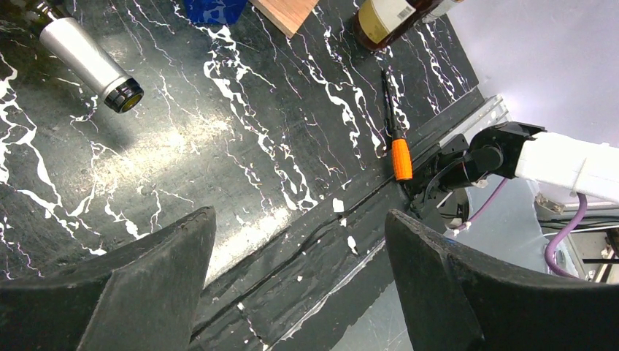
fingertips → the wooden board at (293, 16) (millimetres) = 364
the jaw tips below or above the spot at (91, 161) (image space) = below
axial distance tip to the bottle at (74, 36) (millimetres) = 139
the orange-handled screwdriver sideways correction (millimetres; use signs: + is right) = +150
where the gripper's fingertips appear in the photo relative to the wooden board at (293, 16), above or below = below
